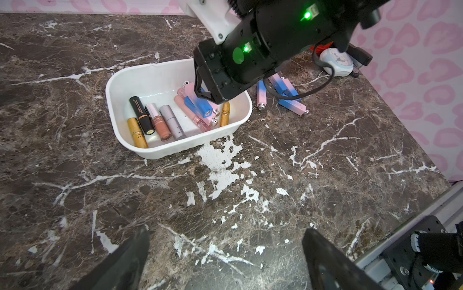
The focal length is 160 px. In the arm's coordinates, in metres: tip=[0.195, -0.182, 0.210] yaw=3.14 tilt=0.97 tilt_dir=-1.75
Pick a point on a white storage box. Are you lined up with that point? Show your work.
White storage box: at (153, 82)
Where the gripper would land if it went straight down: (198, 235)
Error right in the picture ~ -0.113 m
Error up in the picture ~ 0.261 m
Picture right, in the arm's axes = (cos(yaw), sin(yaw)) = (cos(3.14), sin(3.14)) = (-1.000, 0.002)
Picture up, in the arm's axes = (-sin(yaw), cos(yaw)) = (-0.002, -1.000)
Move = error right * picture right + error up * picture up = -0.113 * (-1.000, 0.002) + 0.261 * (-0.002, -1.000) = (0.112, -0.261) m
Target = tip + move = (0.195, -0.182) + (0.112, -0.261) = (0.307, -0.443) m
Distance to move = sqrt(0.112**2 + (-0.261)**2) = 0.284 m
Lined up (within 0.02 m)? 0.284 >= 0.02, so no
